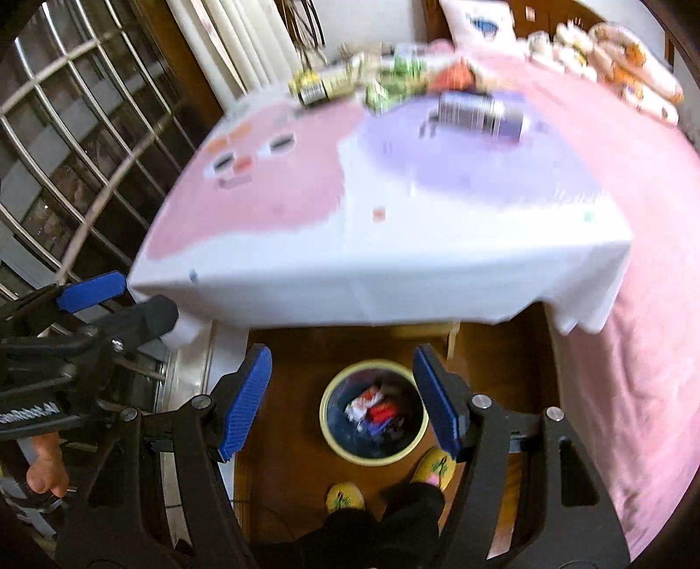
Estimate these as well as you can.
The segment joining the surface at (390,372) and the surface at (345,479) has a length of 41.3 centimeters.
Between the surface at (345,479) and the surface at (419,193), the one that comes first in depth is the surface at (419,193).
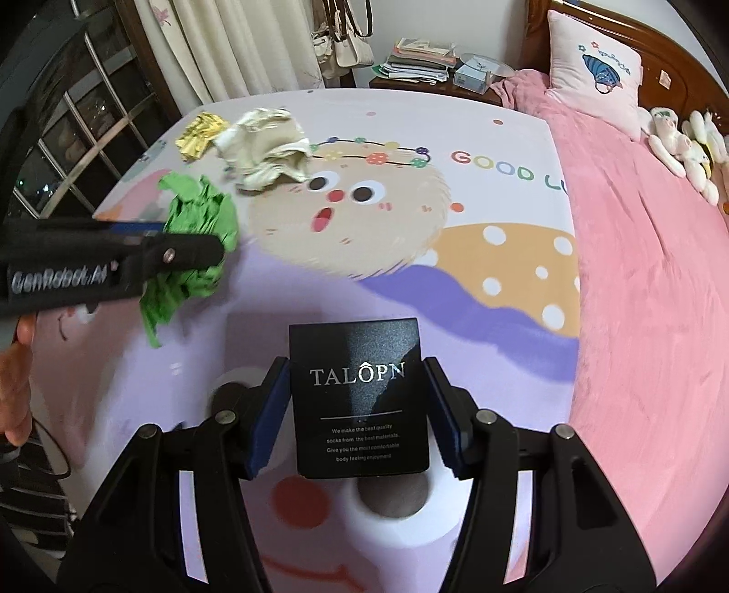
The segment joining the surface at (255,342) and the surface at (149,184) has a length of 33.5 centimeters.
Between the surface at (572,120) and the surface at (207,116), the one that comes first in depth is the surface at (207,116).
